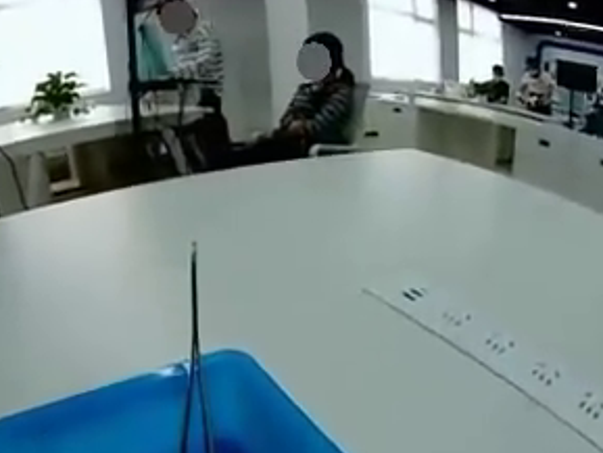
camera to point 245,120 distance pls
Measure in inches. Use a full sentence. Along the camera's viewing axis, point 245,120 is 188.1 in out.
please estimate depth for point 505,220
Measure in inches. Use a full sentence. The range from the camera to point 505,220 is 22.1 in.
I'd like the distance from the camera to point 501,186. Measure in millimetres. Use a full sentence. Looking through the camera, point 501,186 is about 748 mm away.
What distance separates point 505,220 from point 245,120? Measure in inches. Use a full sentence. Measured in 3D, the distance from point 505,220 to point 245,120 is 175.6 in.
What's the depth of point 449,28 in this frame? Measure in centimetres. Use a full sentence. The range from the camera to point 449,28 is 573.4 cm.
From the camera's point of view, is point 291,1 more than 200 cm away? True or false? True.
